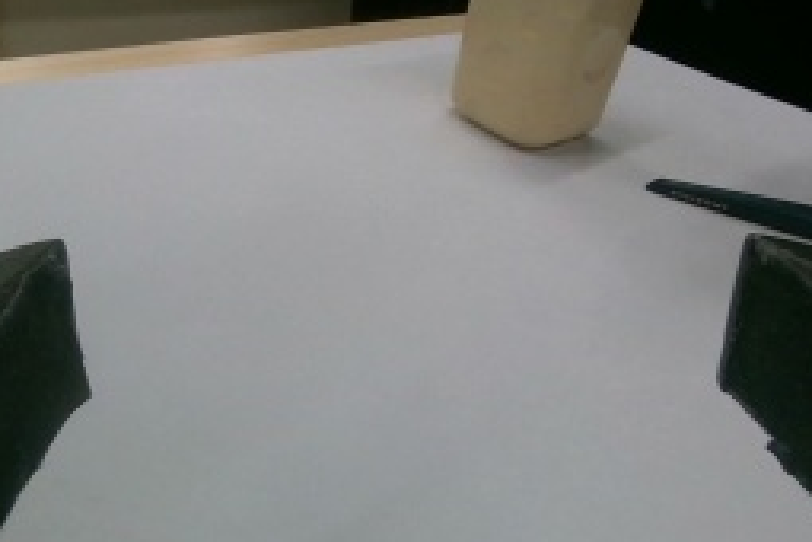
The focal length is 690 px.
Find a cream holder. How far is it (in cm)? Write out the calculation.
Location: (542, 39)
Edges: (467, 22), (619, 68)
Span in pixels = sqrt((619 - 467)^2 + (68 - 22)^2) = 159 px
Physical span: about 9.8 cm
Distance = focal length * physical span / span in pixels = 690 * 9.8 / 159 = 42.5 cm
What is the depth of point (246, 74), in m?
0.485
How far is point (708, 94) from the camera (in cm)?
57.9
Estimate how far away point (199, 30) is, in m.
1.736
